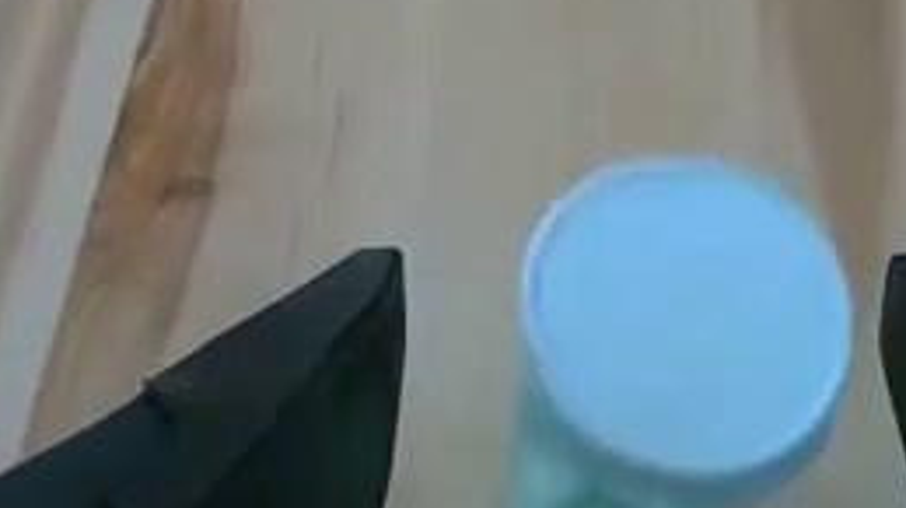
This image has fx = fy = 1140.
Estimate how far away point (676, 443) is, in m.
0.083
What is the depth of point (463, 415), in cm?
14.9
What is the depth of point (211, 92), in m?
0.171
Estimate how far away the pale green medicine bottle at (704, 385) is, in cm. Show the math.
True size ≈ 2.4 cm
Endpoints: (522, 373), (839, 395)
Size in pixels = √((839 - 522)² + (395 - 373)²) = 318 px
Depth = focal length × true size / size in pixels = 1140 × 2.4 / 318 = 8.6 cm
